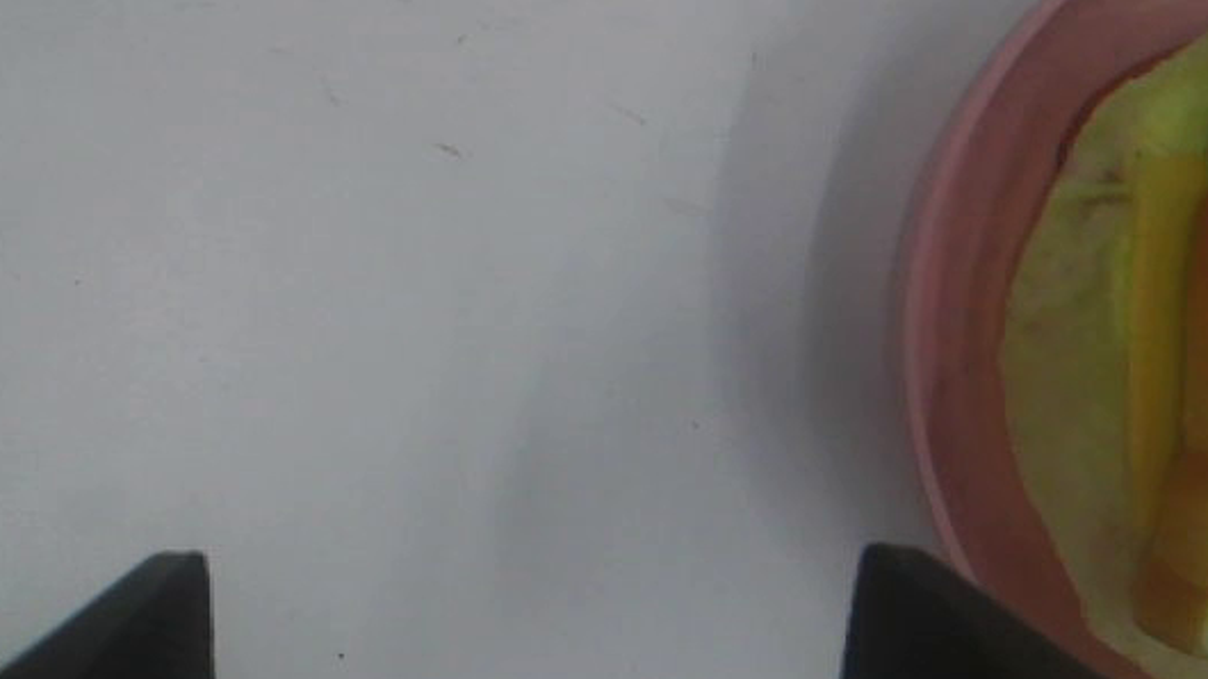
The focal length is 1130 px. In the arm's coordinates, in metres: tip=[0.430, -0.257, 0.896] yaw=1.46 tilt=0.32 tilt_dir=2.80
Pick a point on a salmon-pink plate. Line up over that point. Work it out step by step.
Salmon-pink plate: pixel (965, 288)
Where the gripper would land: (468, 438)
Offset right in the picture ~ 0.114 m
Offset up in the picture ~ 0.036 m
Picture right, in the arm's axes = (cos(yaw), sin(yaw)) = (cos(1.46), sin(1.46)) = (0.111, 0.994)
Picture up, in the arm's axes = (-sin(yaw), cos(yaw)) = (-0.994, 0.111)
Move = offset right * picture right + offset up * picture up = 0.114 * (0.111, 0.994) + 0.036 * (-0.994, 0.111) = (-0.023, 0.117) m
New position = tip + move = (0.430, -0.257) + (-0.023, 0.117) = (0.407, -0.140) m
Distance to move = sqrt((-0.023)**2 + 0.117**2) = 0.119 m
Already lined up (within 0.02 m)? 0.119 >= 0.02, so no
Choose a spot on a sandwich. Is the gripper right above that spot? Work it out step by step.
Sandwich: pixel (1136, 402)
Where the gripper would land: (468, 438)
Offset right in the picture ~ 0.136 m
Offset up in the picture ~ 0.012 m
Picture right, in the arm's axes = (cos(yaw), sin(yaw)) = (cos(1.46), sin(1.46)) = (0.111, 0.994)
Picture up, in the arm's axes = (-sin(yaw), cos(yaw)) = (-0.994, 0.111)
Move = offset right * picture right + offset up * picture up = 0.136 * (0.111, 0.994) + 0.012 * (-0.994, 0.111) = (0.003, 0.137) m
New position = tip + move = (0.430, -0.257) + (0.003, 0.137) = (0.433, -0.120) m
Distance to move = sqrt(0.003**2 + 0.137**2) = 0.137 m
Lined up (within 0.02 m)? 0.137 >= 0.02, so no
